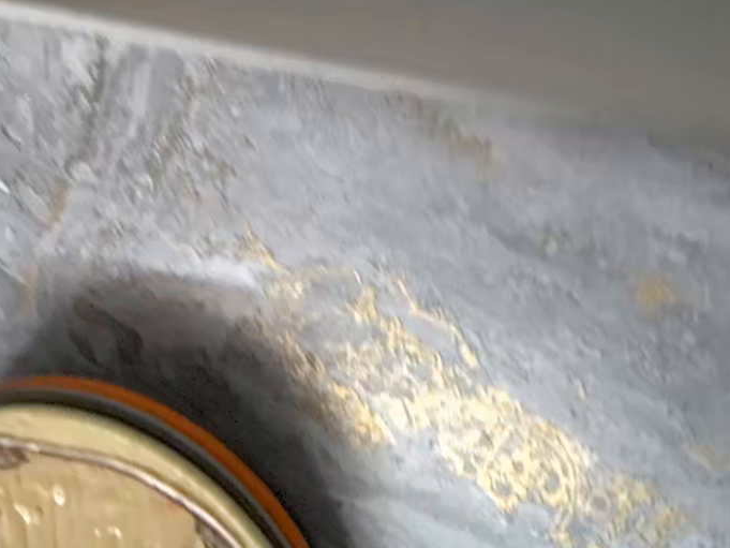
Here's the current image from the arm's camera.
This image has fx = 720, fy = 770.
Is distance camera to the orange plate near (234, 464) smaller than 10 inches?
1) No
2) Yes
2) Yes
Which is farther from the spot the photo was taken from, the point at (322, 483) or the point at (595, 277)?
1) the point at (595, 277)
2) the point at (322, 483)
2) the point at (322, 483)
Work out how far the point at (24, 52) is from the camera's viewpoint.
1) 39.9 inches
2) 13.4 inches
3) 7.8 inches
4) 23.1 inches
3) 7.8 inches
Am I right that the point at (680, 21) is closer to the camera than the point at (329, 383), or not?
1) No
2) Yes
2) Yes
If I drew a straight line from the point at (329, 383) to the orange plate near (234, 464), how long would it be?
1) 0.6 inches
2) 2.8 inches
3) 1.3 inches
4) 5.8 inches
3) 1.3 inches
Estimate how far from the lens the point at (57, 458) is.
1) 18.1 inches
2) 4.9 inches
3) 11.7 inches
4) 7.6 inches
4) 7.6 inches
